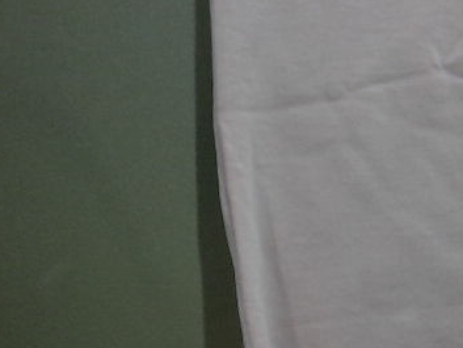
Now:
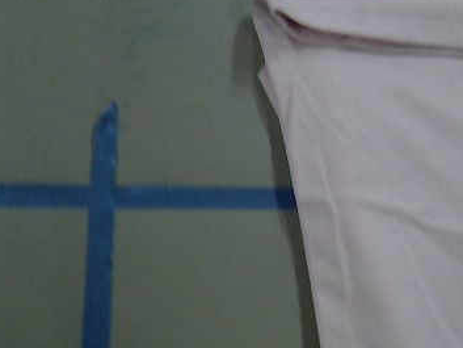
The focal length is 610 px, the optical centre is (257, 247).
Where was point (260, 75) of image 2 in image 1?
out of view
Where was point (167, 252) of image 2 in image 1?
out of view
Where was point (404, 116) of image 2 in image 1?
out of view
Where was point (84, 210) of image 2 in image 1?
out of view
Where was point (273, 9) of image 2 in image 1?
out of view
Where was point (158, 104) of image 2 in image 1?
out of view
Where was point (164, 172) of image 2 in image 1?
out of view
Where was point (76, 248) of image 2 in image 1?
out of view
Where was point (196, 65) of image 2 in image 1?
out of view
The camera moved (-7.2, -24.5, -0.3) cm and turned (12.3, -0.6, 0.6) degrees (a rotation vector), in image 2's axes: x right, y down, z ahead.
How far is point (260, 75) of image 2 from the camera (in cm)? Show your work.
Match in image 1: out of view, so can't triangulate
Estimated depth ≈ 26.0 cm
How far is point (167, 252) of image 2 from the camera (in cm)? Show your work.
Match in image 1: out of view, so can't triangulate
Estimated depth ≈ 23.5 cm
